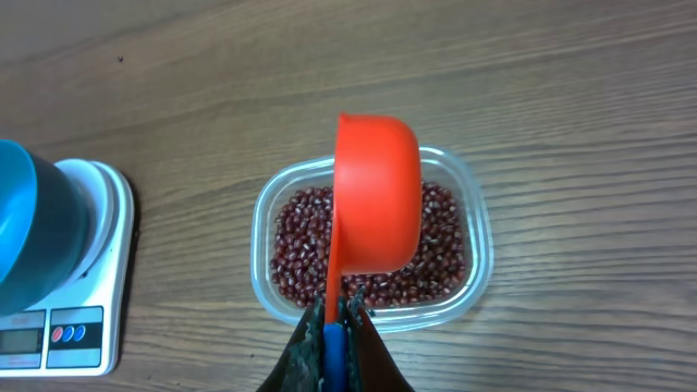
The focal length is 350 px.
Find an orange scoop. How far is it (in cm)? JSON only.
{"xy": [376, 222], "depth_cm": 9.6}
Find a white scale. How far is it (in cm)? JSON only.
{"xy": [59, 338], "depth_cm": 34.3}
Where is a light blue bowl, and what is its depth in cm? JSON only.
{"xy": [45, 217], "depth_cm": 29.1}
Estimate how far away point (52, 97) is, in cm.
49.8
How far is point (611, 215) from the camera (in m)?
0.261
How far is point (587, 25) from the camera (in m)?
0.312
